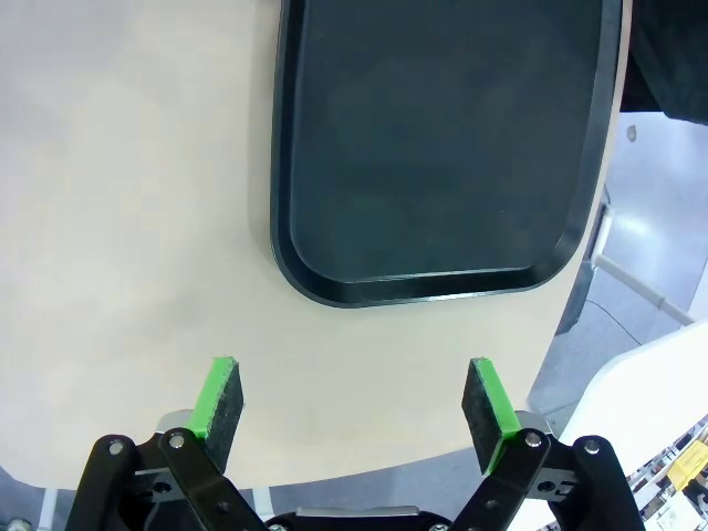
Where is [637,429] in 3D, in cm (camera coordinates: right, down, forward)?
(65.7, 35.8, 71.7)

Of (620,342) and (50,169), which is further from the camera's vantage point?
(620,342)

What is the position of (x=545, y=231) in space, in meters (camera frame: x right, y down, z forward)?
(0.162, -0.038, 0.314)

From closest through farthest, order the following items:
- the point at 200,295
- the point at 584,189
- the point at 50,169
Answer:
the point at 50,169 < the point at 200,295 < the point at 584,189

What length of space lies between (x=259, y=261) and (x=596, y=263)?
71.09 inches

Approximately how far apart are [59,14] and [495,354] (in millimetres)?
441

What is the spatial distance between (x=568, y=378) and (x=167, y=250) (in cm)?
238.2

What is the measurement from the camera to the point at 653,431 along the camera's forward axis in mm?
789

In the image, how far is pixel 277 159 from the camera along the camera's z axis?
0.705 ft

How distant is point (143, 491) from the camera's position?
0.085m

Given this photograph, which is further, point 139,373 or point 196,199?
point 139,373

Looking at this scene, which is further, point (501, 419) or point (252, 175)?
point (252, 175)

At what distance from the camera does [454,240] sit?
0.949ft

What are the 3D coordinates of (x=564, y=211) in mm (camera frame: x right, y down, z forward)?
(181, -55, 311)

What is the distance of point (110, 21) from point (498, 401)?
258 millimetres

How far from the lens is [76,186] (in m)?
0.195

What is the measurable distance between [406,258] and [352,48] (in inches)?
5.80

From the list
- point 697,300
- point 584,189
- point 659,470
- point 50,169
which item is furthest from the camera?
point 697,300

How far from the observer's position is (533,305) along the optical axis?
0.356 m

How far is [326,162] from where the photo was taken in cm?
23.5

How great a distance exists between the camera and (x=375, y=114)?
0.230 meters

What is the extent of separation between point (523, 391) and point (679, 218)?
216.6cm

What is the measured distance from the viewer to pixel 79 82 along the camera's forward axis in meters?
0.169
